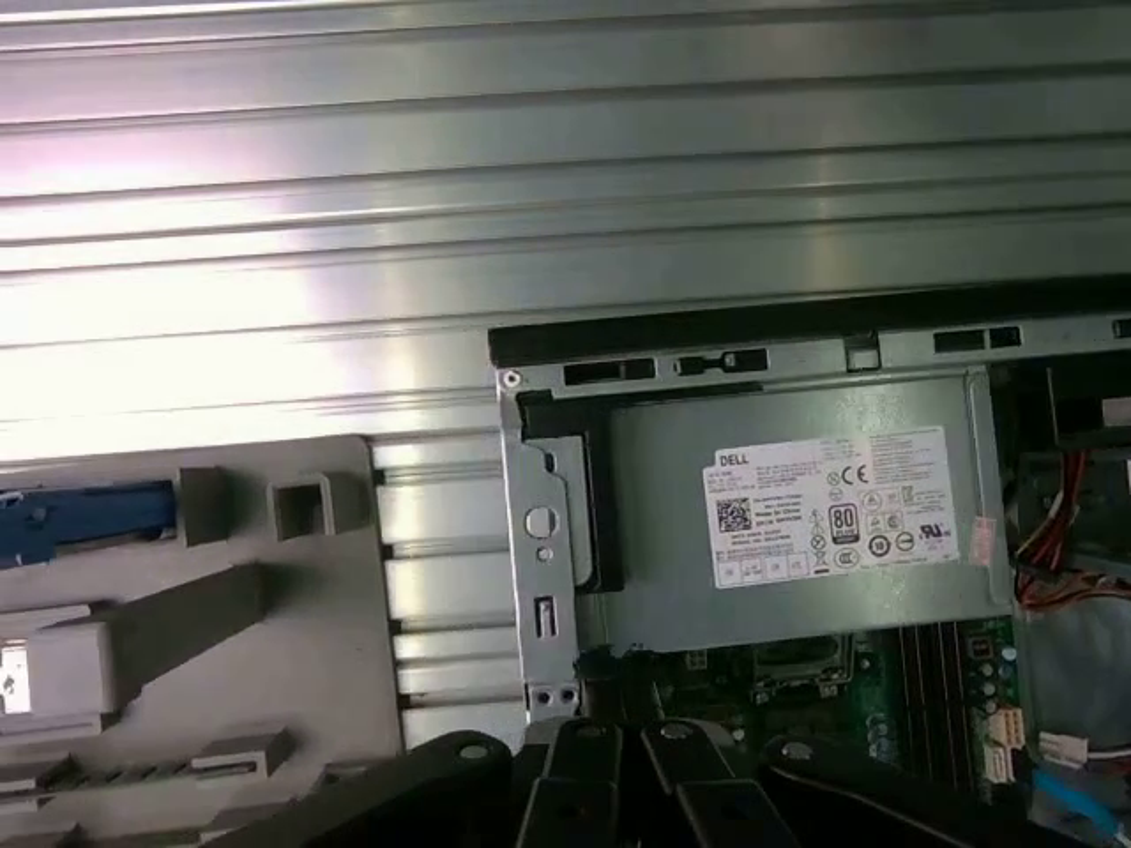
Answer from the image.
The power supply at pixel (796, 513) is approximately 7.7 cm in width.
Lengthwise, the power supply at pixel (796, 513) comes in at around 11.9 cm.
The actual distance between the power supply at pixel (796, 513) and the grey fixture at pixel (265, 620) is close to 27.4 cm.
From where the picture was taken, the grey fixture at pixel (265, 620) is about 35.5 cm away.
